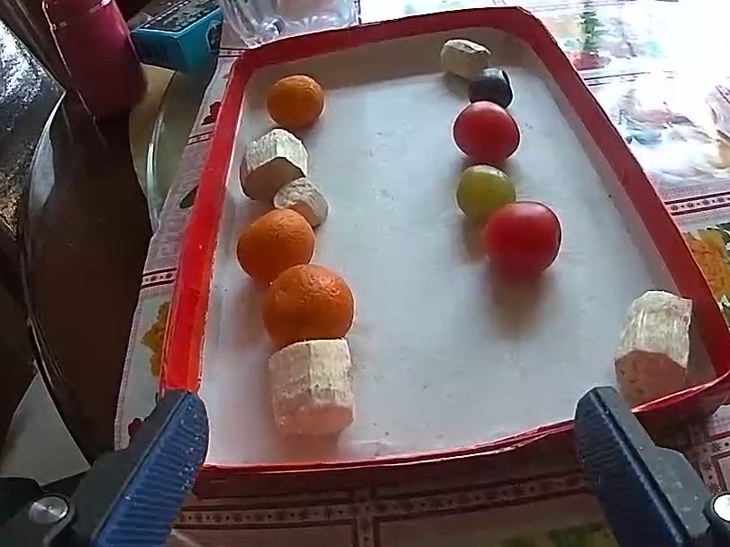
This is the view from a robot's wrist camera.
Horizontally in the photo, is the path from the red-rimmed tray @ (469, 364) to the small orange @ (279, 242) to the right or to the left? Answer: left
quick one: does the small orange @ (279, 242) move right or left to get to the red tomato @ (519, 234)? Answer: right
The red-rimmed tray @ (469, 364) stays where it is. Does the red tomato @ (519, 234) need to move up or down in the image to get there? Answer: down
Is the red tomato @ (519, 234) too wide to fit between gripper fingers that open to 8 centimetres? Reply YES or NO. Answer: NO.
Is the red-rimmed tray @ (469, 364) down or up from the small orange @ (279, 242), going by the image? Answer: down
